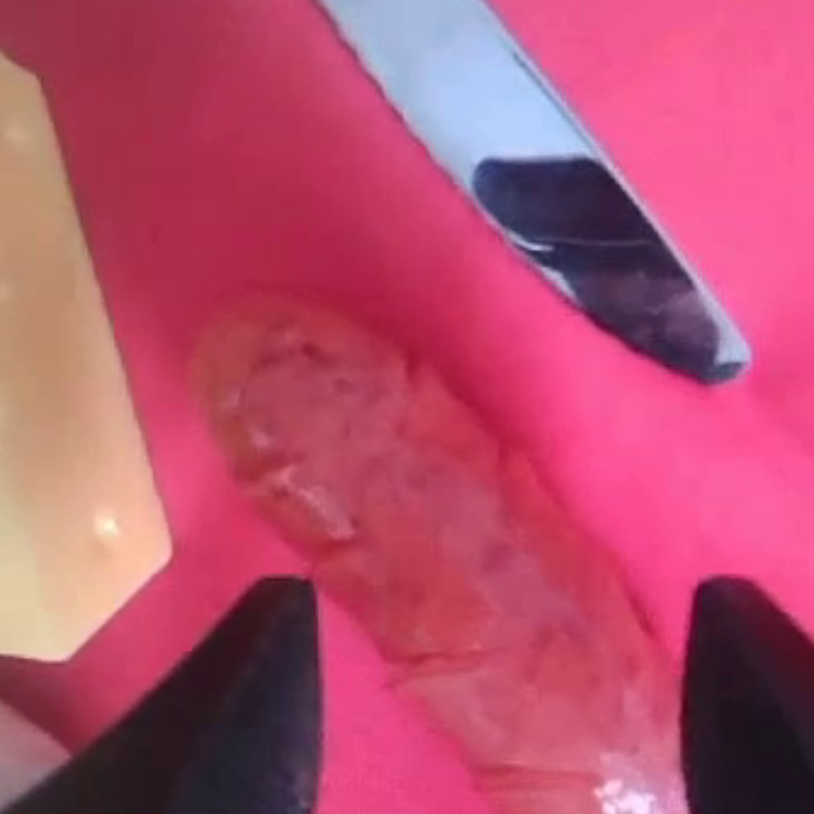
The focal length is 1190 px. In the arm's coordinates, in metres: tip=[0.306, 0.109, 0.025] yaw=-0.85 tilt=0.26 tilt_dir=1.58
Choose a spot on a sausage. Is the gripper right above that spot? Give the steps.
Sausage: pixel (431, 526)
Spot straight below the gripper: (514, 597)
Offset right in the image ≈ -0.010 m
Offset up in the image ≈ 0.006 m
Image right, in the arm's axes = (cos(yaw), sin(yaw)) = (cos(-0.85), sin(-0.85)) = (0.660, -0.751)
Image up, in the arm's axes = (-sin(yaw), cos(yaw)) = (0.751, 0.660)
Move = offset right × image right + offset up × image up = -0.010 × (0.660, -0.751) + 0.006 × (0.751, 0.660) = (-0.002, 0.011) m
Target = tip + move = (0.306, 0.109) + (-0.002, 0.011) = (0.304, 0.120) m
Length of the move = √((-0.002)² + 0.011²) = 0.011 m
Lined up (within 0.02 m)? 0.011 < 0.02, so yes
